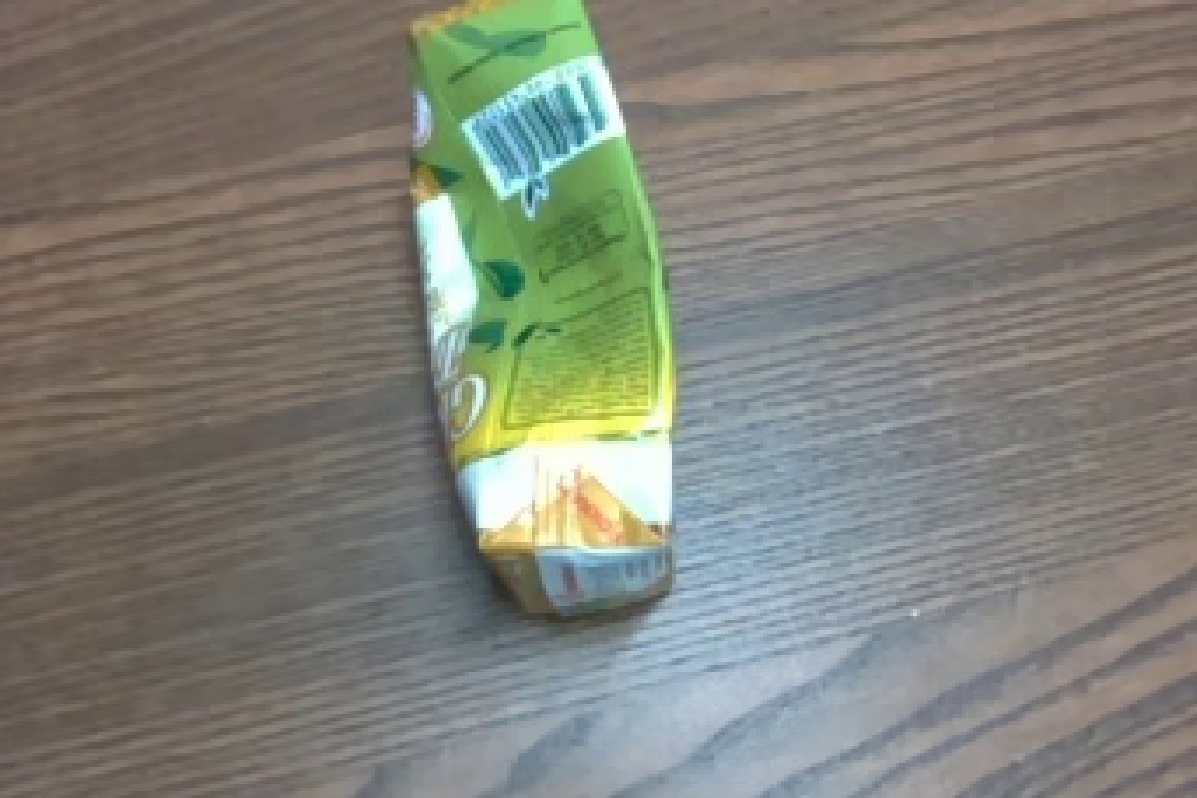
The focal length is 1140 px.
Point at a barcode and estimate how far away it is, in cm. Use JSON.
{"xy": [554, 117], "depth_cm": 23.9}
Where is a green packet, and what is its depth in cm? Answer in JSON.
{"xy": [537, 236], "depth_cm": 23.9}
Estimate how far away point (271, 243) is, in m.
0.295
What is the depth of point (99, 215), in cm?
29.5
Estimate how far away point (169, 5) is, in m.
0.313
